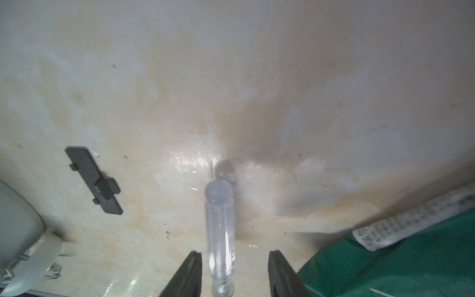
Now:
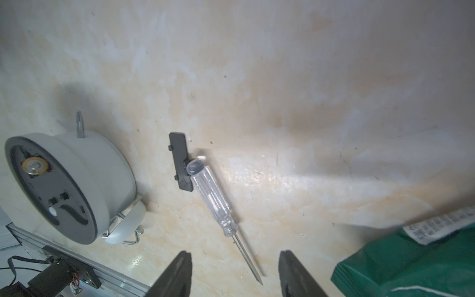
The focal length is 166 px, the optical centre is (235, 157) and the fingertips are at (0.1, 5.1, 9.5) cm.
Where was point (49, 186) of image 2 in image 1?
out of view
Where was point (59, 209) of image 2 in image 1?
out of view
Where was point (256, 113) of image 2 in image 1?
[171, 118]
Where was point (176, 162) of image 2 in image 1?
[89, 184]
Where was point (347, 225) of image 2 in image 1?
[299, 233]
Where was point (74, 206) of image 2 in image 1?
out of view
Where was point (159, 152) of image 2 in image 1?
[62, 172]
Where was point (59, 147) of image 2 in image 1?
out of view
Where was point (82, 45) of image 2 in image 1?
out of view
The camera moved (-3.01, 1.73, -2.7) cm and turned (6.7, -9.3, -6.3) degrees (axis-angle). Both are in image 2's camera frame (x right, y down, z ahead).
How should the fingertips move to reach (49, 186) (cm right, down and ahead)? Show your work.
Same point in image 1: out of view, so can't triangulate
Depth by eye ≈ 15.7 cm
Right of the camera ≈ -17.5 cm
Down from the camera ≈ 2.5 cm
Offset = (right, down, depth) − fingertips = (-17.5, 2.5, 15.7) − (0.1, 5.1, 9.5) = (-17.6, -2.6, 6.2) cm
If I closed now, would that point be between the fingertips? no
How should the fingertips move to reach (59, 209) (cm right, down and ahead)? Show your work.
Same point in image 1: out of view, so can't triangulate
Depth by eye ≈ 16.7 cm
Right of the camera ≈ -17.7 cm
Down from the camera ≈ 4.7 cm
Offset = (right, down, depth) − fingertips = (-17.7, 4.7, 16.7) − (0.1, 5.1, 9.5) = (-17.8, -0.4, 7.2) cm
If I closed now, would that point be between the fingertips? no
